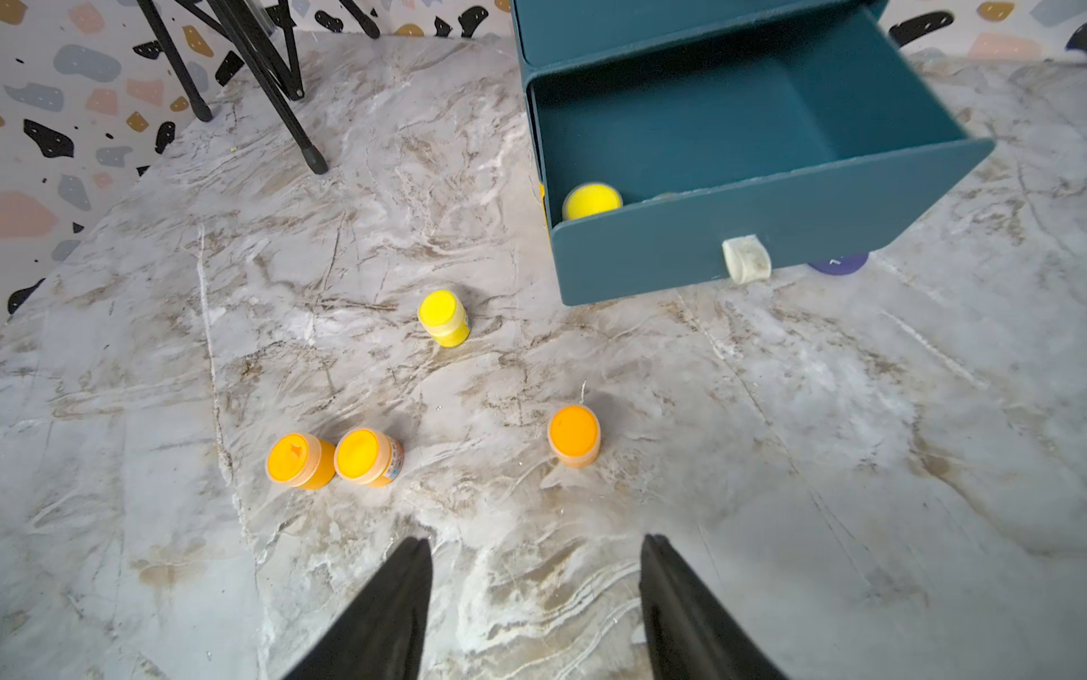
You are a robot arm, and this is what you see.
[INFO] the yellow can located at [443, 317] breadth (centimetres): 3.2
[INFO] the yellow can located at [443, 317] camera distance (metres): 0.288
